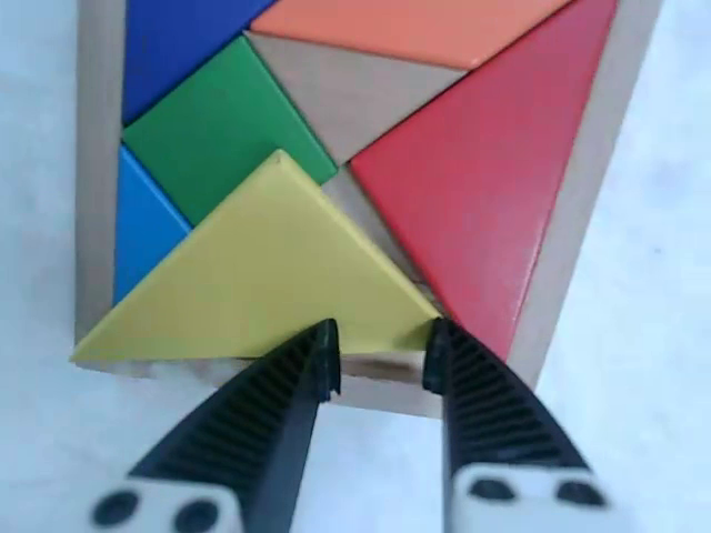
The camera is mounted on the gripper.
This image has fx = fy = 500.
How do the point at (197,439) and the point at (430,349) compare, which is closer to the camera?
the point at (197,439)
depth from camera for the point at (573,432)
around 15.1 centimeters
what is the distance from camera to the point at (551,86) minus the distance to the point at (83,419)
around -3.8 centimeters
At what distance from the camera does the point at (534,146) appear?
around 11.4 centimeters
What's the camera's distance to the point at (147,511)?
around 7.3 centimeters
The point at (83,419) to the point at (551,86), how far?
around 15.4 centimeters
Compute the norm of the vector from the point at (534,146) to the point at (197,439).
around 9.3 centimeters
